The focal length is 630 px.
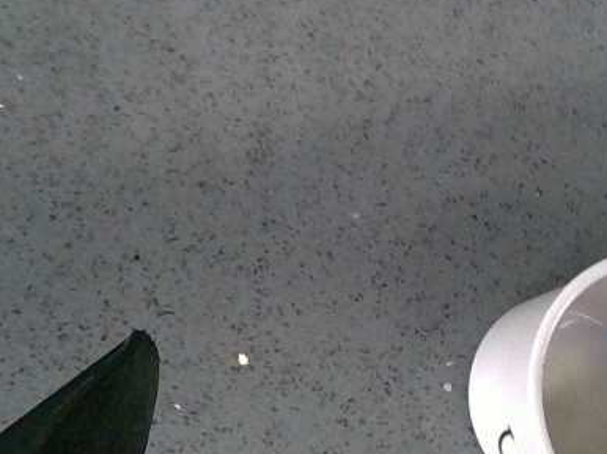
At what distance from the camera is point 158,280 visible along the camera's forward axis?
10.45 inches

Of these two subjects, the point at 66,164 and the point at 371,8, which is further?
the point at 371,8

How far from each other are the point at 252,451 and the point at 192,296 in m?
0.067

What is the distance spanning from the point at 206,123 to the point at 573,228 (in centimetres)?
17.3

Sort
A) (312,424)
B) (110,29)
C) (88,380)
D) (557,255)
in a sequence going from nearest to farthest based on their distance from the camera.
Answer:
1. (88,380)
2. (312,424)
3. (557,255)
4. (110,29)

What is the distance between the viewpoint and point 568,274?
0.891 feet

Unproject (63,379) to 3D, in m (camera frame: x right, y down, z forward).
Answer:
(-0.093, 0.060, 0.252)

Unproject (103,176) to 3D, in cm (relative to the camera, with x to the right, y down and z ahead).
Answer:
(-8.6, -2.2, 27.8)

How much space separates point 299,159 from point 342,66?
0.170ft

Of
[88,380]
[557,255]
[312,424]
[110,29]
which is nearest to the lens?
[88,380]

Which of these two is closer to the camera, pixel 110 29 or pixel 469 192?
pixel 469 192

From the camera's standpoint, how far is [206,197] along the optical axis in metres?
0.276

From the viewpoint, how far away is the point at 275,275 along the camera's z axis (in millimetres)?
268

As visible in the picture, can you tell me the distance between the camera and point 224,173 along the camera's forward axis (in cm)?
27.9

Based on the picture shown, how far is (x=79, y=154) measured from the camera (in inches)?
11.04

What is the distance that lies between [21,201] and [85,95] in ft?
0.183

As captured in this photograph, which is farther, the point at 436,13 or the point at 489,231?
the point at 436,13

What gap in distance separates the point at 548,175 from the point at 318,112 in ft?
0.361

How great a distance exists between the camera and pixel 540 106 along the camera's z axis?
29.3 centimetres

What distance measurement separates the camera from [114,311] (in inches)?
10.26

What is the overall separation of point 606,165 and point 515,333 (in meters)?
0.126

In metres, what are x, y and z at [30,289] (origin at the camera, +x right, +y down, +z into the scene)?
(-0.110, 0.026, 0.262)

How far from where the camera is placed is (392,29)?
303 mm
